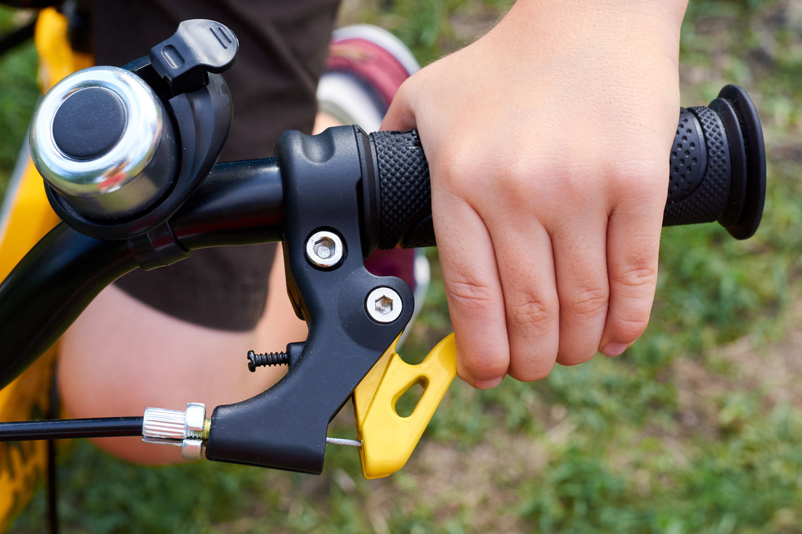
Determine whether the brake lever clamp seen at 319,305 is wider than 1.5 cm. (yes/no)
Yes.
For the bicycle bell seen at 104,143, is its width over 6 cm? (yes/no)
No.
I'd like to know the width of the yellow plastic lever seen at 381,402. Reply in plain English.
Around 2.2 cm, I'd say.
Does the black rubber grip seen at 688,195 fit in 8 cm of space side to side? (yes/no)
Yes.
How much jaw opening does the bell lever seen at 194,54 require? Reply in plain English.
Roughly 1.6 cm.
